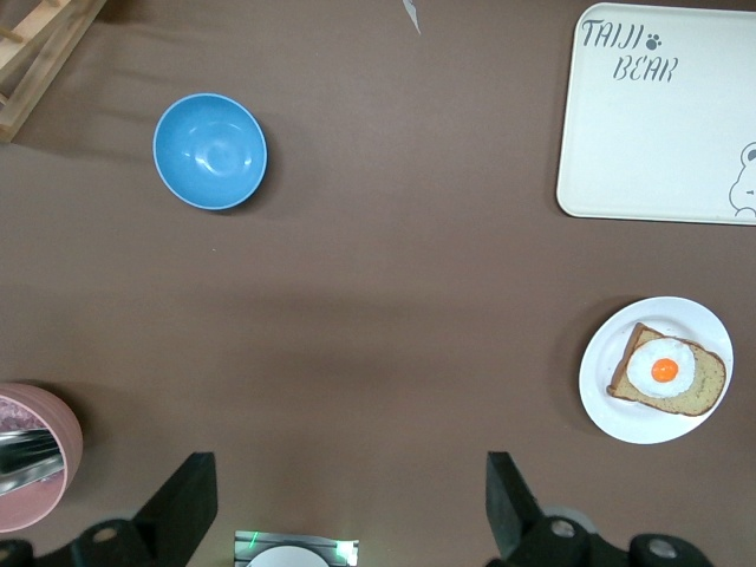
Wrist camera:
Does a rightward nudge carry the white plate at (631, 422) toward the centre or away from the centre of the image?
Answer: Away from the centre.
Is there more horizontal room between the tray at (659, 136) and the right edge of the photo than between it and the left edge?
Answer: No.
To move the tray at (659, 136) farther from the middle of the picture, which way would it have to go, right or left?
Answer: Right.
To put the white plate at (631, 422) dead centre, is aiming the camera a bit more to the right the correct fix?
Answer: Yes.
